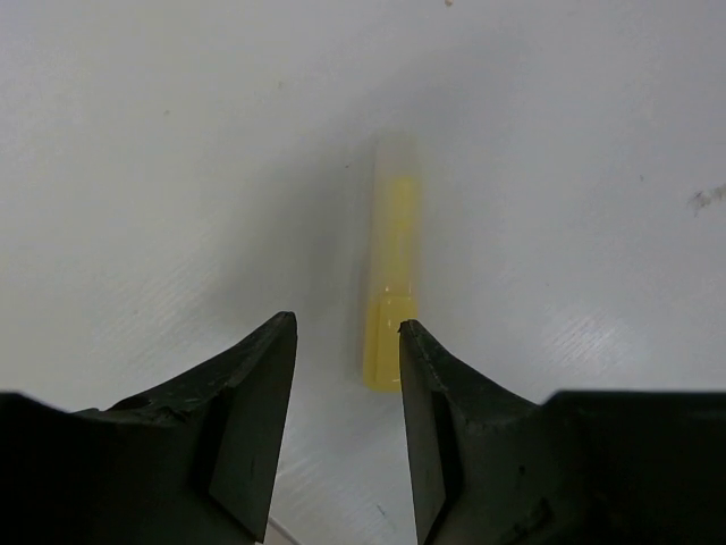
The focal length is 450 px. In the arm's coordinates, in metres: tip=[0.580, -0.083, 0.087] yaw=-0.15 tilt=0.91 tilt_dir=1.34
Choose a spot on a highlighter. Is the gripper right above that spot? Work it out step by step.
Highlighter: pixel (393, 284)
Where the gripper would land: (336, 314)
Gap right in the picture ≈ 0.027 m
Gap up in the picture ≈ 0.015 m
Picture right, in the arm's axes = (cos(yaw), sin(yaw)) = (cos(-0.15), sin(-0.15)) = (0.989, -0.149)
Picture up, in the arm's axes = (-sin(yaw), cos(yaw)) = (0.149, 0.989)
Move = gap right * picture right + gap up * picture up = 0.027 * (0.989, -0.149) + 0.015 * (0.149, 0.989) = (0.029, 0.011) m
Goal = tip + move = (0.580, -0.083) + (0.029, 0.011) = (0.609, -0.072) m
Distance to move = sqrt(0.029^2 + 0.011^2) = 0.031 m
Lined up (within 0.02 m)? 0.031 >= 0.02, so no
